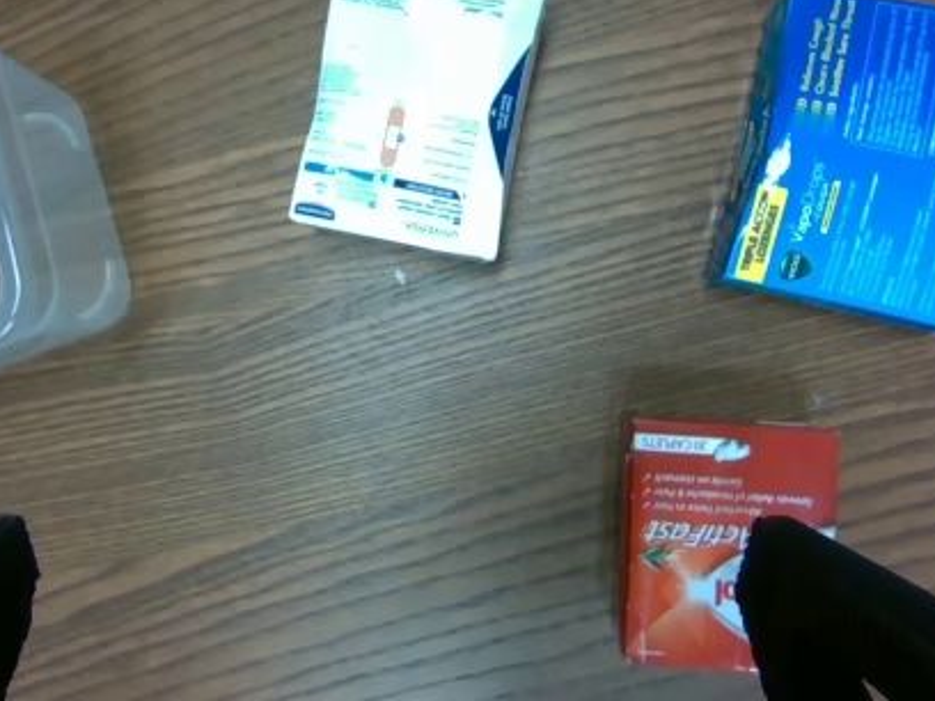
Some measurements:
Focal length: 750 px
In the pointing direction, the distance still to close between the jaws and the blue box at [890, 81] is 20 centimeters.
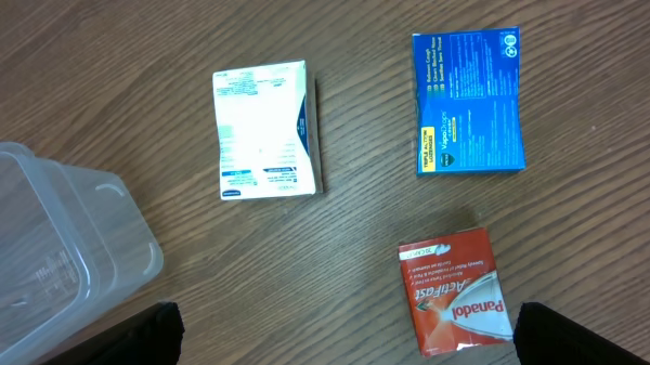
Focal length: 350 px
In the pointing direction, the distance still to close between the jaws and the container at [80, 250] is 12 centimeters.
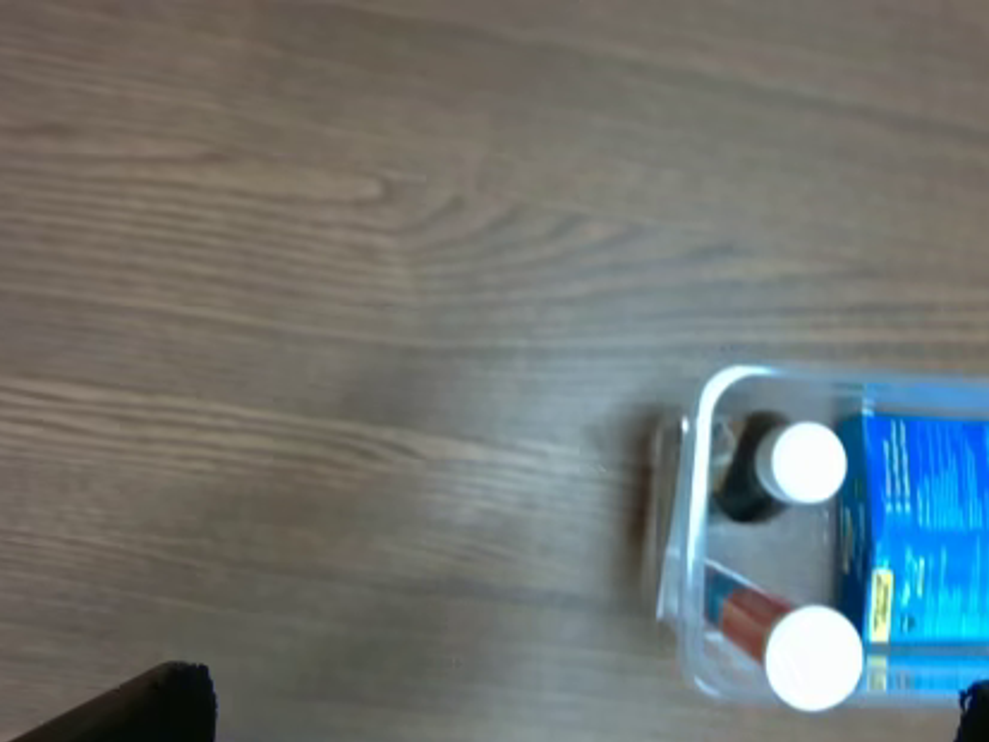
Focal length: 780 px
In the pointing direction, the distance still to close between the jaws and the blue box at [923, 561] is 24 centimeters.
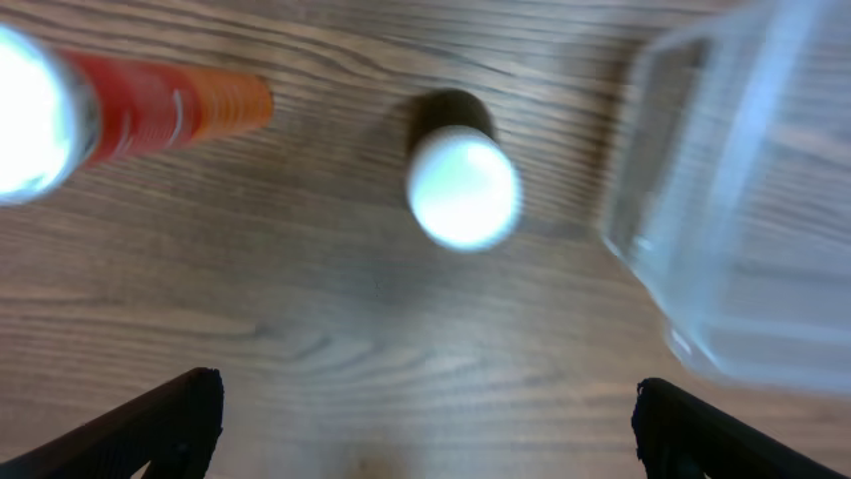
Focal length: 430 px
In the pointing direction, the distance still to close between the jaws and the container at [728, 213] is 14 centimeters.
